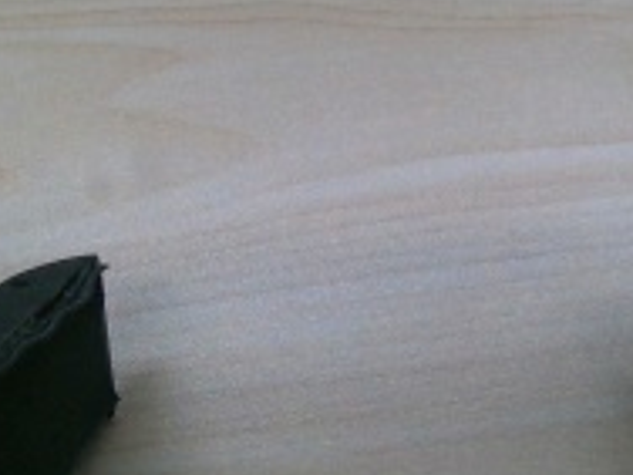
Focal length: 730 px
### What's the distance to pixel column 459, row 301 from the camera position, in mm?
112 millimeters

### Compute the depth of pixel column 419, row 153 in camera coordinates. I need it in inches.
4.9 inches

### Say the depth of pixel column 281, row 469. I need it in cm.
10.0 centimeters

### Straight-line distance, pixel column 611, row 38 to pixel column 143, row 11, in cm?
8.9 centimeters

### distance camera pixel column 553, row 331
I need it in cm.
10.9 centimeters

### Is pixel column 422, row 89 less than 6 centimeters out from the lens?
no

